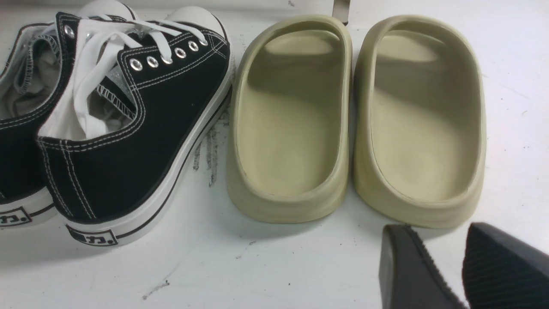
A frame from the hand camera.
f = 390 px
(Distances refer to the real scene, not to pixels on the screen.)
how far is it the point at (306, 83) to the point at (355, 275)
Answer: 18.4 centimeters
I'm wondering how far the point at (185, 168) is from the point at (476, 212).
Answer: 23.3 centimeters
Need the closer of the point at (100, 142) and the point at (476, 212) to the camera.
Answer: the point at (100, 142)
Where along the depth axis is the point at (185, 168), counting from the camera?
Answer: 32.2 centimeters
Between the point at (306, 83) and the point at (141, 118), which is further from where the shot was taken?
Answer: the point at (306, 83)
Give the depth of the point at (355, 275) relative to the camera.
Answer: 26.2 centimeters
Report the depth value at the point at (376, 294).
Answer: 25.6 centimeters
